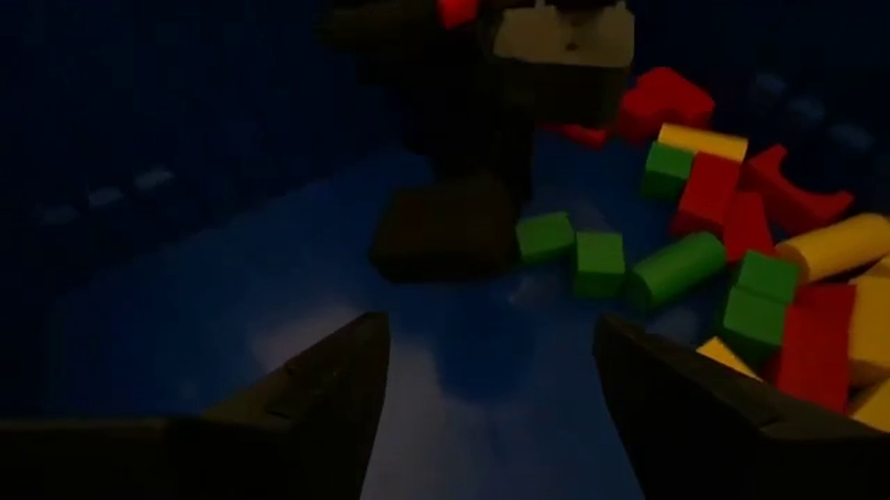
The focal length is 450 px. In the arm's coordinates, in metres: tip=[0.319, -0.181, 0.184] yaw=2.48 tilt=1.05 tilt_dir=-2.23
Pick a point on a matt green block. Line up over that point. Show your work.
Matt green block: at (669, 161)
Where the gripper would land: (471, 486)
Gap right in the picture ≈ 0.146 m
Gap up in the picture ≈ 0.201 m
Picture right, in the arm's axes = (cos(yaw), sin(yaw)) = (cos(2.48), sin(2.48)) = (-0.789, 0.614)
Picture up, in the arm's axes = (-sin(yaw), cos(yaw)) = (-0.614, -0.789)
Move = gap right · picture right + gap up · picture up = 0.146 · (-0.789, 0.614) + 0.201 · (-0.614, -0.789) = (-0.239, -0.069) m
New position = tip + move = (0.319, -0.181) + (-0.239, -0.069) = (0.080, -0.250) m
Length of the move = √((-0.239)² + (-0.069)²) = 0.249 m
Lined up already (within 0.02 m)? 0.249 ≥ 0.02, so no
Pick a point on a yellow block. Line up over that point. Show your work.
Yellow block: at (693, 139)
Where the gripper would land: (471, 486)
Gap right in the picture ≈ 0.169 m
Gap up in the picture ≈ 0.222 m
Picture right, in the arm's axes = (cos(yaw), sin(yaw)) = (cos(2.48), sin(2.48)) = (-0.789, 0.614)
Picture up, in the arm's axes = (-sin(yaw), cos(yaw)) = (-0.614, -0.789)
Move = gap right · picture right + gap up · picture up = 0.169 · (-0.789, 0.614) + 0.222 · (-0.614, -0.789) = (-0.270, -0.071) m
New position = tip + move = (0.319, -0.181) + (-0.270, -0.071) = (0.049, -0.252) m
Length of the move = √((-0.270)² + (-0.071)²) = 0.279 m
Lined up already (within 0.02 m)? 0.279 ≥ 0.02, so no
